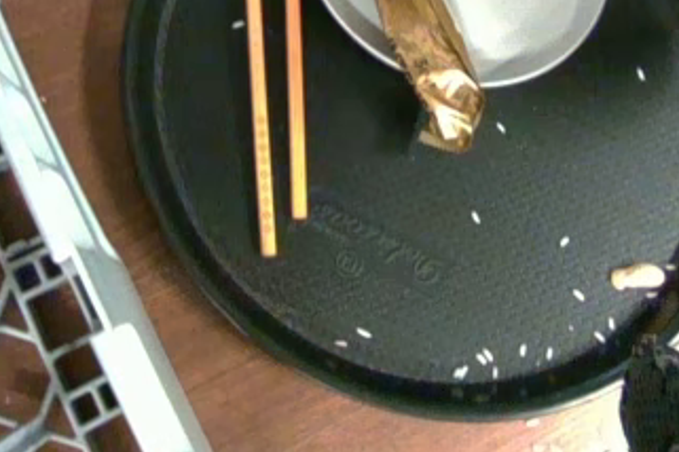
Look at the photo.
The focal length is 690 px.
The side of the gripper that the pale grey plate near <527, 20> is on is the right.
The axial distance from the jaws to the pale grey plate near <527, 20> is 32.6 centimetres.
